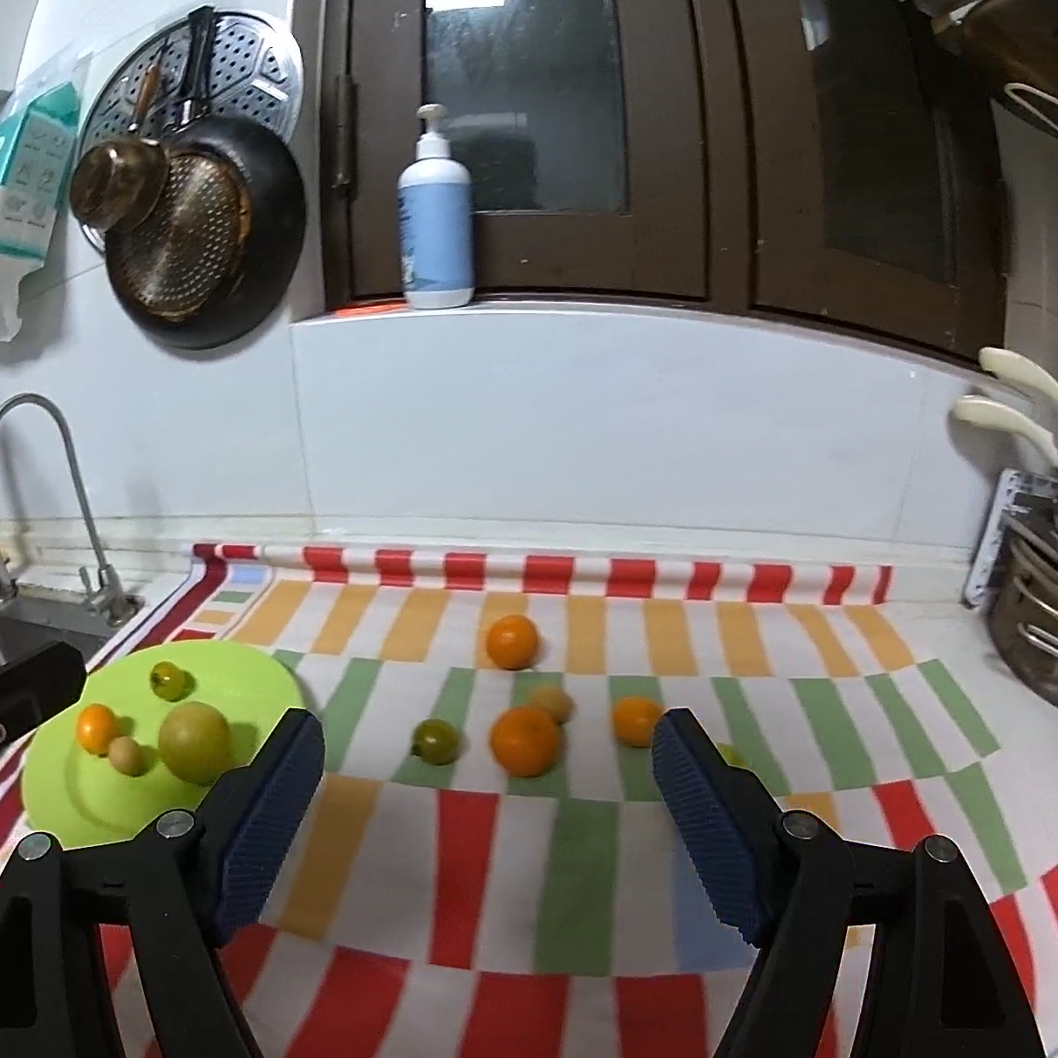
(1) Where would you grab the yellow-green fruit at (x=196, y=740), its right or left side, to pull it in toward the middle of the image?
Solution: right
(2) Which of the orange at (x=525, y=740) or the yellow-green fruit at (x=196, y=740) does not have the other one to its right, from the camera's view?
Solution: the orange
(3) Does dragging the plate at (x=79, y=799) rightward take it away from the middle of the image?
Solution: no
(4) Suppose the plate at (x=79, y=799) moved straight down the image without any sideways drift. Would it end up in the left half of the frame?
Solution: yes
